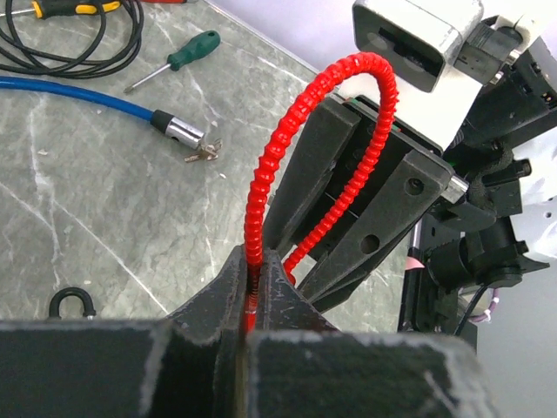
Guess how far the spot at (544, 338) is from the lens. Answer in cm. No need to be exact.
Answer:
59
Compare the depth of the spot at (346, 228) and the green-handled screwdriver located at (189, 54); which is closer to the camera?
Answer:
spot at (346, 228)
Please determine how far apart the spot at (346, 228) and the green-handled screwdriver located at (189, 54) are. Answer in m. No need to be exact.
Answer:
0.38
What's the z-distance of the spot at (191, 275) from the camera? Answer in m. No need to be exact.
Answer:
0.39
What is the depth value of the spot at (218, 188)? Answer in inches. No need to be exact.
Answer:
17
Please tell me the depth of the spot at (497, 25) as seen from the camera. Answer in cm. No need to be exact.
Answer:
13
